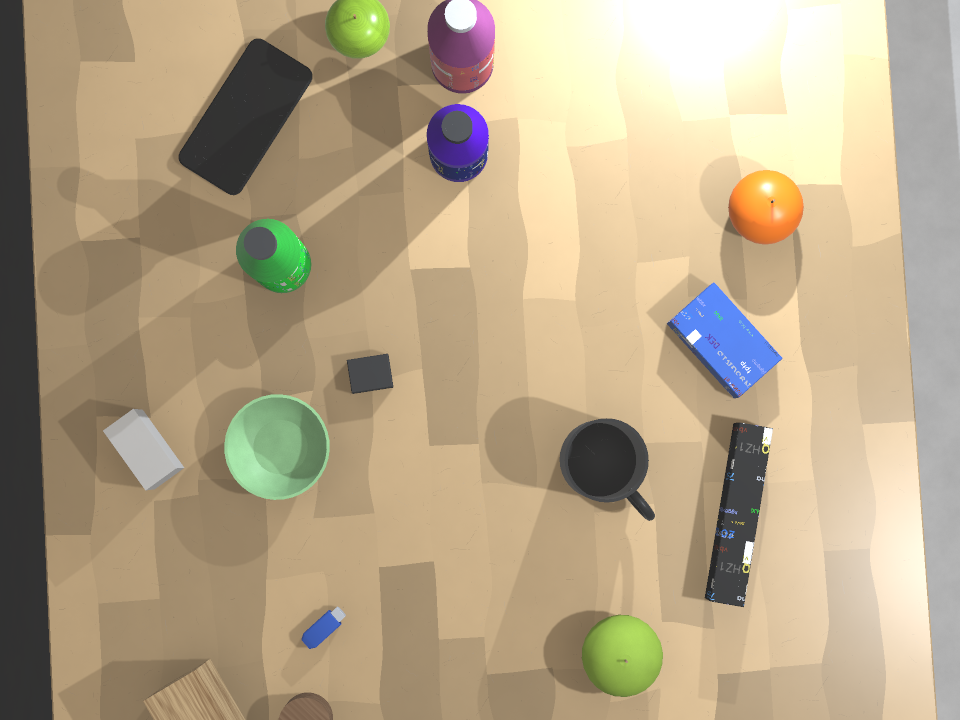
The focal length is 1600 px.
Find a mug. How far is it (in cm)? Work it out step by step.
Pixel: (606, 463)
Edge pixels: (600, 501), (628, 425)
Size in the image = √((628 - 600)² + (501 - 425)²) = 81 px
Physical size ≈ 8.7 cm
Depth = focal length × physical size / size in the image = 1600 × 8.7 / 81 = 171.9 cm
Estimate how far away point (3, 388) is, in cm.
204.8
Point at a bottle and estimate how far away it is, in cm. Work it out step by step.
Pixel: (461, 45)
Edge pixels: (429, 47), (494, 47)
Size in the image = 494 - 429 = 65 px
Physical size ≈ 6.3 cm
Depth = focal length × physical size / size in the image = 1600 × 6.3 / 65 = 155.1 cm
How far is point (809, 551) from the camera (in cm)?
166.7
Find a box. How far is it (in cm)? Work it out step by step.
Pixel: (724, 341)
Edge pixels: (690, 302), (758, 379)
Size in the image = √((758 - 690)² + (379 - 302)²) = 103 px
Physical size ≈ 10.5 cm
Depth = focal length × physical size / size in the image = 1600 × 10.5 / 103 = 163.1 cm
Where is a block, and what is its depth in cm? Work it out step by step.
Pixel: (370, 373)
Edge pixels: (349, 376), (390, 370)
Size in the image = √((390 - 349)² + (376 - 370)²) = 41 px
Physical size ≈ 4.3 cm
Depth = focal length × physical size / size in the image = 1600 × 4.3 / 41 = 167.8 cm
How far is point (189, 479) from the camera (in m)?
1.670
